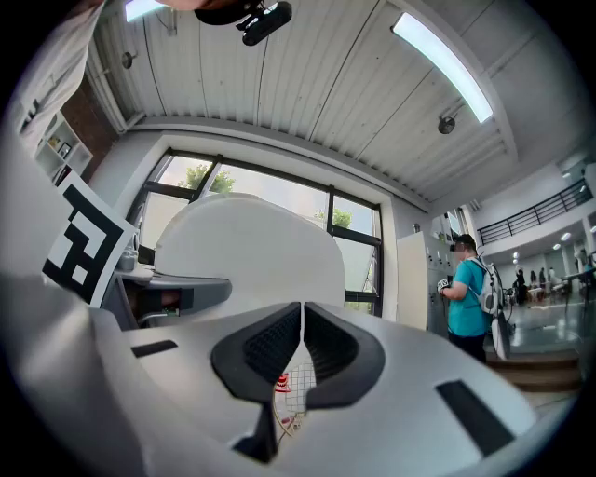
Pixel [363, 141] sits 5.0 feet from the camera.
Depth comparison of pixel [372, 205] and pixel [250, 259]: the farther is pixel [372, 205].
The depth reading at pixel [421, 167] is 5.1 feet.
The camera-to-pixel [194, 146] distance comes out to 5.1 feet.
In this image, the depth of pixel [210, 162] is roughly 5.6 feet.
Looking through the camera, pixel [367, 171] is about 5.9 feet away.
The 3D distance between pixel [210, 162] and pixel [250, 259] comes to 7.4 feet.
